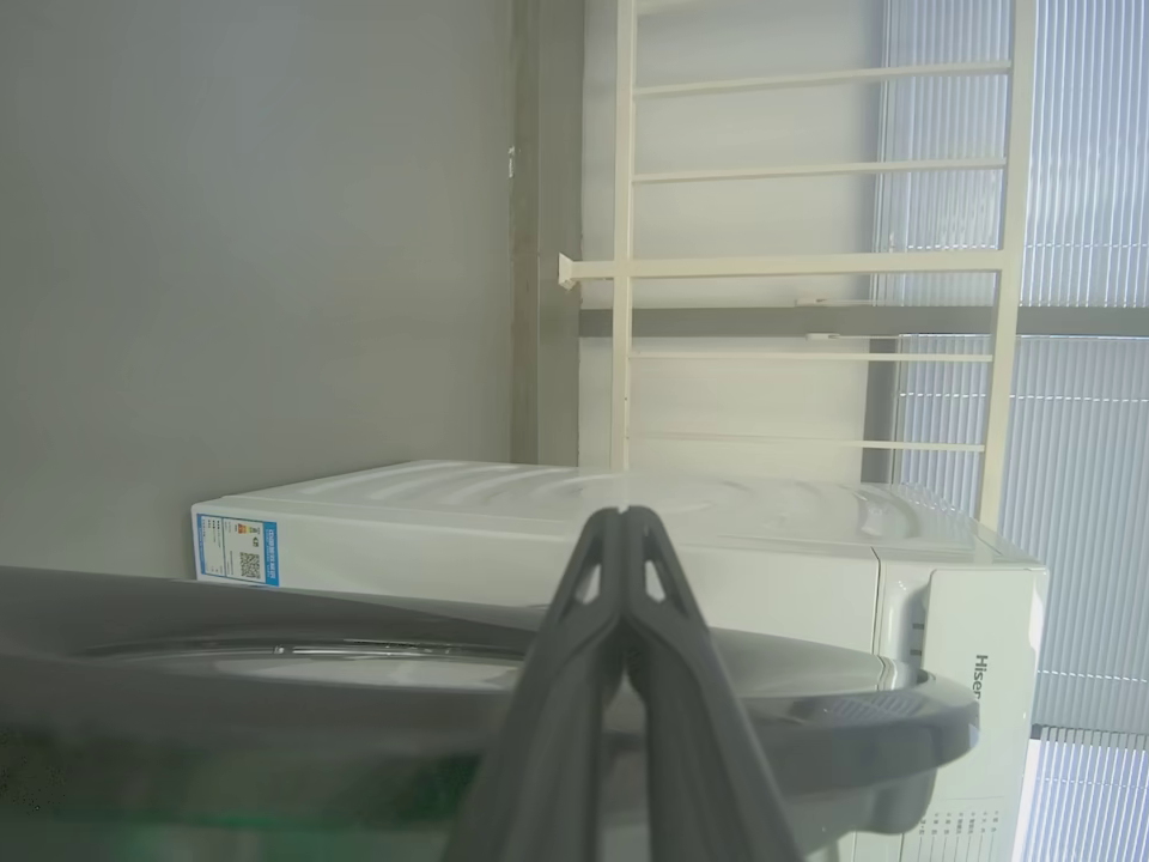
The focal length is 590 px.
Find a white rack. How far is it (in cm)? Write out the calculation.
Location: (999, 261)
Endpoints: (614, 232), (1020, 264)
Size in the image = √((1020 − 614)² + (264 − 232)²) = 407 px
Physical size ≈ 70.9 cm
Distance from the camera = focal length × physical size ÷ size in the image = 590 × 70.9 ÷ 407 = 102.8 cm
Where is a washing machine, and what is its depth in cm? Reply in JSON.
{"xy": [850, 566], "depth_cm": 42.6}
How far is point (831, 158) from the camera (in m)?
1.041
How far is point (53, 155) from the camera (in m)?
0.456
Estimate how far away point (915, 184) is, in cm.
102.6
